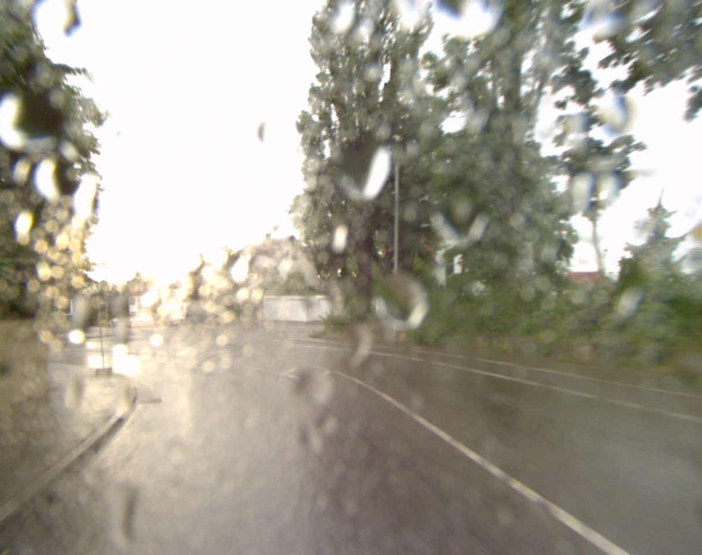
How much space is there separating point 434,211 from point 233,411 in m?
20.7

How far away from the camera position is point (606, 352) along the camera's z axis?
46.3 ft

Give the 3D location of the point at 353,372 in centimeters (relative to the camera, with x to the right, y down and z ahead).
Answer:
(-5, 265, 1475)

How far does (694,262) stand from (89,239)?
1275cm

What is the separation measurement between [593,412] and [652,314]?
3.14 metres

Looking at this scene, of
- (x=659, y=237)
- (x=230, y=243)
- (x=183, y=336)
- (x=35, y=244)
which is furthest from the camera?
(x=230, y=243)

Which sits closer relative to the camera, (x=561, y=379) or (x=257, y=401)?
(x=257, y=401)

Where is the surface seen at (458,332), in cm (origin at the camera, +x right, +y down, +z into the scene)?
(388, 216, 2126)

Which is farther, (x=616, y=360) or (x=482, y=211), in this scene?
(x=482, y=211)

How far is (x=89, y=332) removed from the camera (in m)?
42.1

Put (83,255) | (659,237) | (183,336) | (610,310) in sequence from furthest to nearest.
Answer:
(659,237) > (183,336) > (610,310) > (83,255)

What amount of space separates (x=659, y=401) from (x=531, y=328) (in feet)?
28.2

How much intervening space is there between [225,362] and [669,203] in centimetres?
4492

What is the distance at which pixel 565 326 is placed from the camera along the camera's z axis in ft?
54.2

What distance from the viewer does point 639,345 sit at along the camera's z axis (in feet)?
44.7

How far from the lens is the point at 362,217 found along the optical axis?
28679mm

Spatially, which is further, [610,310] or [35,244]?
[610,310]

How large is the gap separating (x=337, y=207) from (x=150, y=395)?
23.0 metres

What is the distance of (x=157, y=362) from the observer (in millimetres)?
21316

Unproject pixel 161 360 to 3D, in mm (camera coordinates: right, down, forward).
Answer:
(-8542, 3672, 22253)

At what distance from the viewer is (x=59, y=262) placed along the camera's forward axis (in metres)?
9.58

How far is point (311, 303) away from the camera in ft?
177

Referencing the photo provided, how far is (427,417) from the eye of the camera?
27.4 feet
